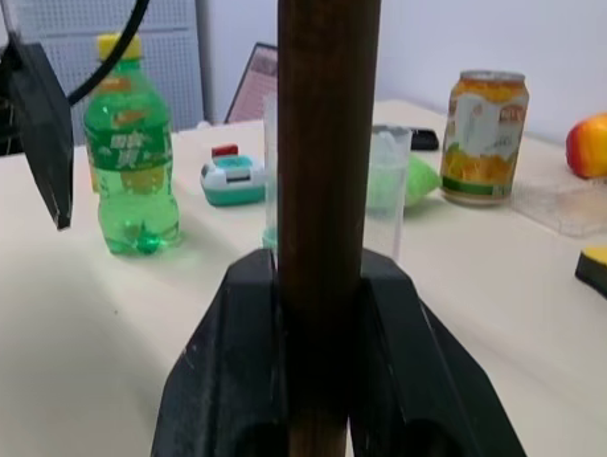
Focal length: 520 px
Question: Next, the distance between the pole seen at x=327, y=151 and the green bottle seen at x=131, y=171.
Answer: about 0.323 m

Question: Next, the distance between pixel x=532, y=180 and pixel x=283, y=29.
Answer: about 0.544 m

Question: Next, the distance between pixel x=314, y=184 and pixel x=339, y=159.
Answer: about 0.005 m

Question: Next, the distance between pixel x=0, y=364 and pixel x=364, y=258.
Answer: about 0.265 m

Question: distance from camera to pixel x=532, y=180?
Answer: about 0.555 m

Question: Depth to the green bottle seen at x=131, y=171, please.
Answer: about 0.364 m

